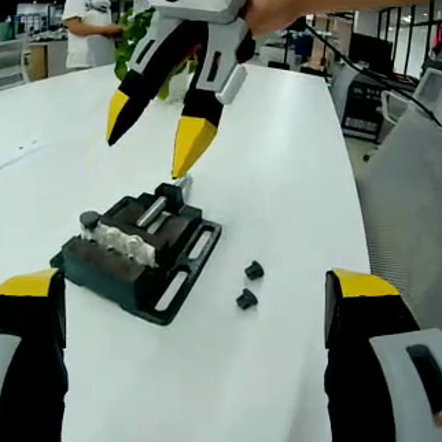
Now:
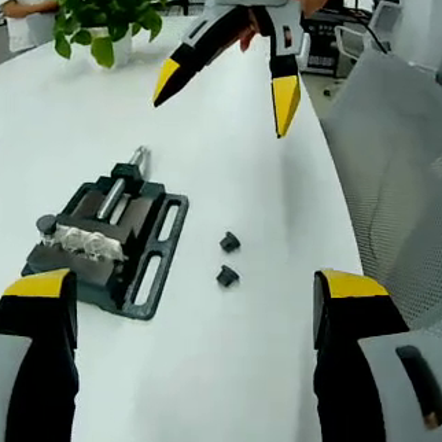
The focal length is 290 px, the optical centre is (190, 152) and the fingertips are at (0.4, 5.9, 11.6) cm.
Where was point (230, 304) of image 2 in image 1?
[246, 324]
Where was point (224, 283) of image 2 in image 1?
[243, 306]
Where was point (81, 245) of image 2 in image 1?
[117, 244]
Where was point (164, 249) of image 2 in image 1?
[192, 266]
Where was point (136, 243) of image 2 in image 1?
[168, 254]
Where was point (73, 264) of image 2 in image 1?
[103, 260]
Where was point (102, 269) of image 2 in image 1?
[132, 270]
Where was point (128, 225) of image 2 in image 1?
[164, 237]
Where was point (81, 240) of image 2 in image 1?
[119, 240]
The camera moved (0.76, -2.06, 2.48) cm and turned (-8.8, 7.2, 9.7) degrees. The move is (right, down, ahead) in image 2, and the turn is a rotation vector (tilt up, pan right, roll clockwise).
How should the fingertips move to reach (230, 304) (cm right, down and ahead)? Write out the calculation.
Same point in image 1: (246, 324)
Lens distortion: too large to triangulate
Depth by eye ≈ 22.1 cm
Right of the camera ≈ 3.4 cm
Down from the camera ≈ 12.9 cm
From the fingertips = (right, down, depth) - fingertips = (3.4, 12.9, 22.1) - (0.4, 5.9, 11.6) = (3.0, 7.0, 10.5) cm
Would closing now pinch that exact spot? no
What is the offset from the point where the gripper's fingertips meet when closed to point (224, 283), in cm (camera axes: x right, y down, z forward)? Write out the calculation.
Same point in image 1: (243, 306)
Lens distortion: too large to triangulate
Depth by eye ≈ 23.2 cm
Right of the camera ≈ 3.0 cm
Down from the camera ≈ 11.4 cm
From the fingertips = (right, down, depth) - fingertips = (3.0, 11.4, 23.2) - (0.4, 5.9, 11.6) = (2.6, 5.5, 11.6) cm
Would closing now pinch that exact spot? no
